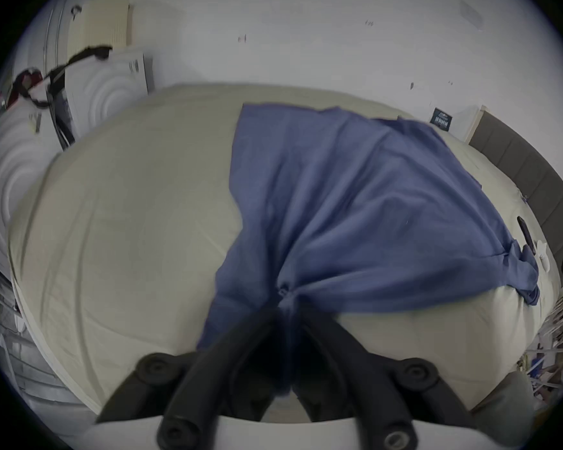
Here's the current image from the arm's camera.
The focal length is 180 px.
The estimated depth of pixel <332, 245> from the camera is 15 cm.
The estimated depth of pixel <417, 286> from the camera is 13 cm.
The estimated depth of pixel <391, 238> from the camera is 16 cm.
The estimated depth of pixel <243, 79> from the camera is 79 cm.
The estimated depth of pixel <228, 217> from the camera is 15 cm.
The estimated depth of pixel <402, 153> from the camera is 26 cm.
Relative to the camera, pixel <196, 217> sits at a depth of 15 cm.
